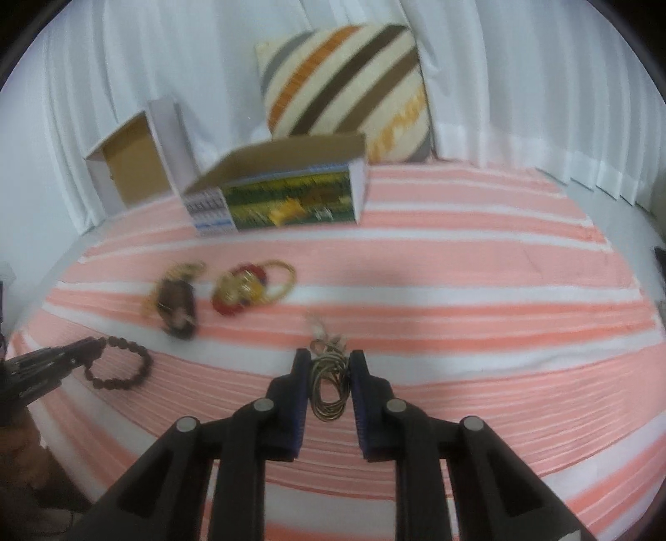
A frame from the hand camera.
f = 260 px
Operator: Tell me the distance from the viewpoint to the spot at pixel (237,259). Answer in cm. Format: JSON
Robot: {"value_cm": 31.8}
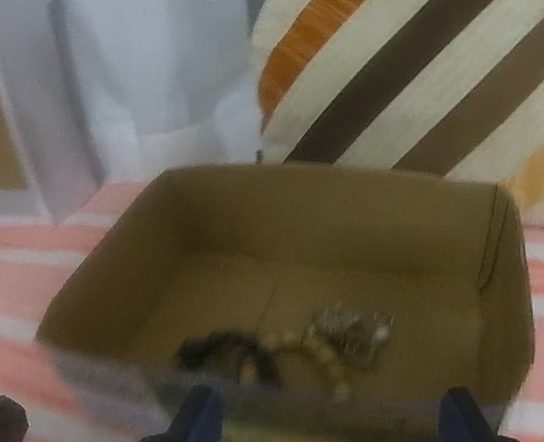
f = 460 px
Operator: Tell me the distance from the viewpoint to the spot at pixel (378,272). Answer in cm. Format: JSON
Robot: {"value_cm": 37.5}
